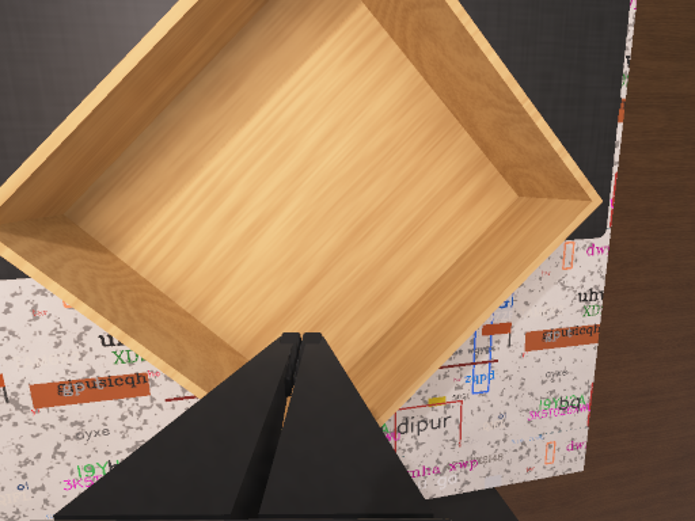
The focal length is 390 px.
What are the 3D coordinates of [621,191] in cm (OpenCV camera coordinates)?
(81.1, -20.3, 114.8)

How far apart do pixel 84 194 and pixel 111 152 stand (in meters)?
0.04

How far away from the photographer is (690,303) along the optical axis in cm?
128.0

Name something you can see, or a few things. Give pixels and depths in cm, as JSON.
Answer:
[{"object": "bin", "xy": [297, 190], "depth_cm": 32.2}]

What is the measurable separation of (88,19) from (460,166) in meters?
0.31

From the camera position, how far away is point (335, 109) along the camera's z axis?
0.32 meters

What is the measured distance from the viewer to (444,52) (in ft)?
0.90

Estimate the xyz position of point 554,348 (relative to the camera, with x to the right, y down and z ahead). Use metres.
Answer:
(0.218, 0.092, 0.407)

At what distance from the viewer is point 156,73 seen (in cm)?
23.7

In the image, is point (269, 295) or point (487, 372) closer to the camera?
point (269, 295)

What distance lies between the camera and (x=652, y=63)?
1.08 m

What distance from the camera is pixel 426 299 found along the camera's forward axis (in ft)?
1.15

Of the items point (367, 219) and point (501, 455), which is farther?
point (501, 455)

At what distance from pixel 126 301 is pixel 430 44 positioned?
0.28 m

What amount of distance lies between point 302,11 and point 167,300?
0.820ft

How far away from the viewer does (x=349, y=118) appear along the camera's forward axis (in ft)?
1.04

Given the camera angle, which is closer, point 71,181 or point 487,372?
point 71,181

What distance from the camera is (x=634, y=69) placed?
42.47 inches
